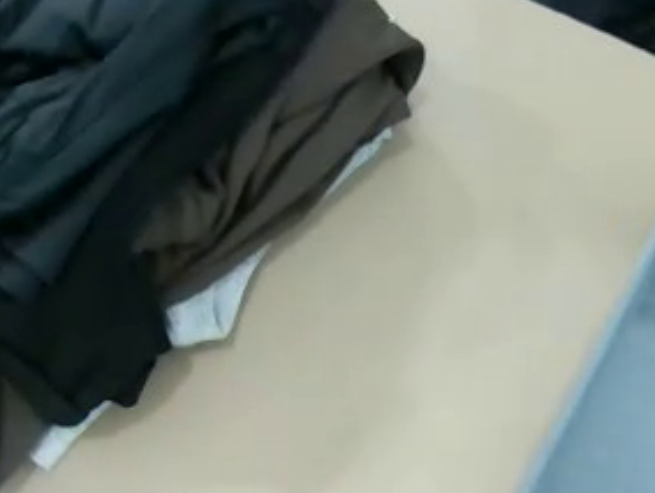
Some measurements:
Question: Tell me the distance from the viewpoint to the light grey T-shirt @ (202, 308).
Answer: 18.3in.

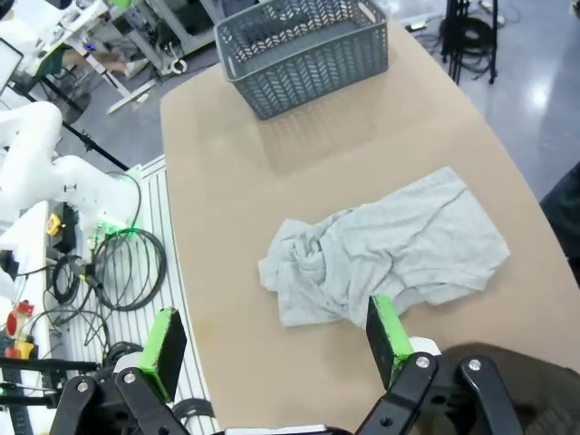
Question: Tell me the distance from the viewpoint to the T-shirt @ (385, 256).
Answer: 17.0in.

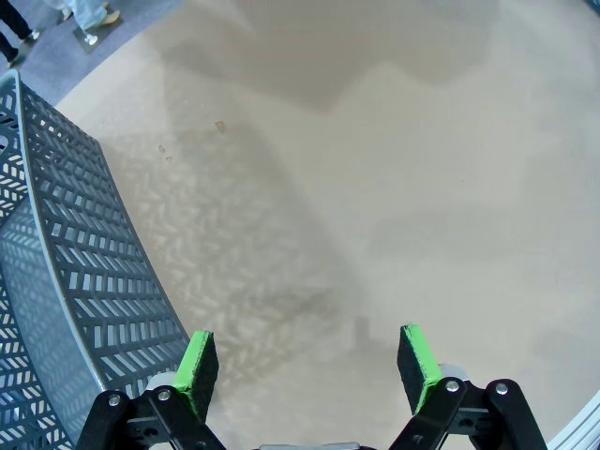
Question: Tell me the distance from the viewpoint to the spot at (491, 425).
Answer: 3.1in.

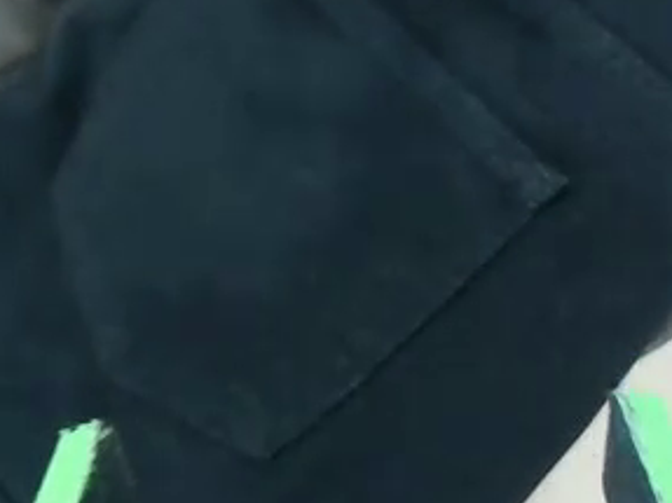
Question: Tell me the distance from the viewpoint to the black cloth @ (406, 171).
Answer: 8.6in.

